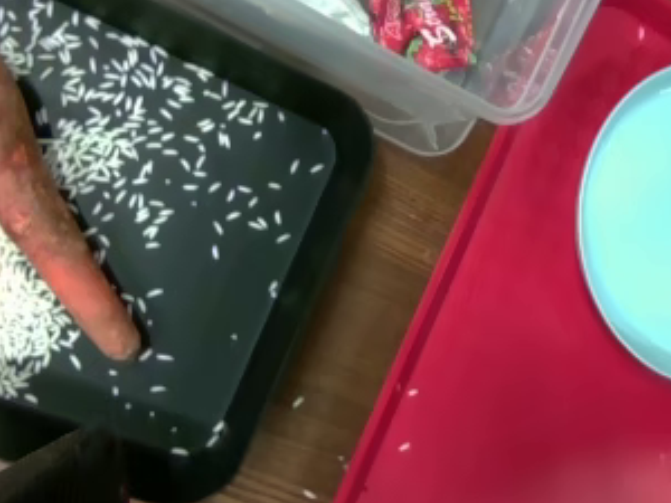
Check which of point (101, 1) and point (634, 488) is farther from the camera. Use a full sentence.
Answer:
When point (101, 1) and point (634, 488) are compared by camera distance, the farther is point (634, 488).
What's the distance to point (218, 399) from the camera position? I need it in inches. Use a full sentence.
Answer:
Along the camera's viewing axis, point (218, 399) is 14.0 inches out.
What distance is point (12, 280) from the camera at? I need it in inches. Use a full sentence.
Answer:
The distance between the camera and point (12, 280) comes out to 13.3 inches.
At what distance from the camera does point (213, 307) appear? I need it in inches. Use a full sentence.
Answer:
The camera sees point (213, 307) at a depth of 13.9 inches.
Distance from camera to point (291, 428): does it exceed 9 inches? (yes/no)
Answer:
yes
Estimate depth: point (164, 135). I need it in inches. Use a full sentence.
Answer:
The distance from the camera to point (164, 135) is 13.7 inches.
Point (218, 399) from point (291, 428), distance? I need it in inches. Use a full sentence.
Answer:
From point (218, 399) to point (291, 428) it is 1.5 inches.
